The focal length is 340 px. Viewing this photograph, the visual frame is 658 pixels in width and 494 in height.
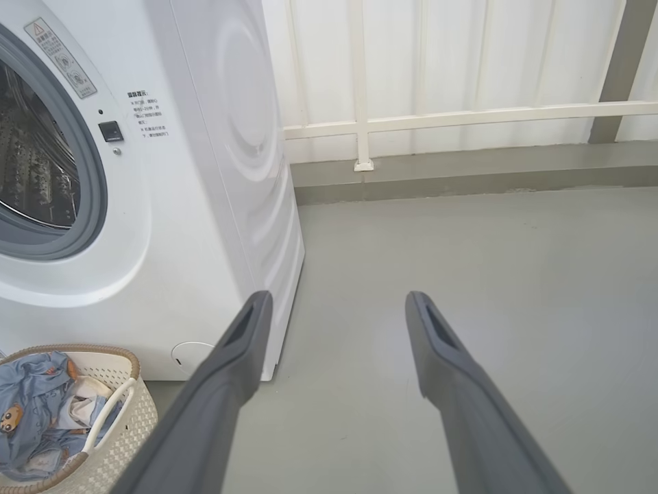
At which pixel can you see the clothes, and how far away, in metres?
(19,412), 0.468 metres

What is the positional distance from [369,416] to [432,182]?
774 mm

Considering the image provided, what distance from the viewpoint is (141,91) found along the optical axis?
1.066ft

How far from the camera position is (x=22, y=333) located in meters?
0.560

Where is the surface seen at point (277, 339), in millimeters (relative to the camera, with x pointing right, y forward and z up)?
(-96, 627, -172)

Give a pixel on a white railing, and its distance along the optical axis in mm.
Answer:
[506, 113], 1044 mm

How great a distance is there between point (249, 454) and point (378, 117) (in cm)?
102.9

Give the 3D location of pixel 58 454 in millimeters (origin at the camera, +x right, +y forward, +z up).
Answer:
(-431, 515, -331)

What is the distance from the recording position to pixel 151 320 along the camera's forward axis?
0.510m

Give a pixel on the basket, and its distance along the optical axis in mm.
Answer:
(123,425), 458 mm

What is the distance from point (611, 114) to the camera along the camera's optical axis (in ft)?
3.290

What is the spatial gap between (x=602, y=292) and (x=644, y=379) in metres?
0.206

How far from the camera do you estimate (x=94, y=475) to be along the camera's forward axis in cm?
41.1

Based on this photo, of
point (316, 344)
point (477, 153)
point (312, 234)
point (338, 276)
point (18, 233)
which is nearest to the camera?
point (18, 233)

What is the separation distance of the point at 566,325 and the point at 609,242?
0.329 meters

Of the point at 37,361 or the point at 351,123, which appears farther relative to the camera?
the point at 351,123

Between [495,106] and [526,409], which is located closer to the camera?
[526,409]

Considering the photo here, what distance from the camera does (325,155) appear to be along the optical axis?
122.6 cm

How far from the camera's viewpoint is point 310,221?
1068 mm

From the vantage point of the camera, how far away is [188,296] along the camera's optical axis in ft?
1.559
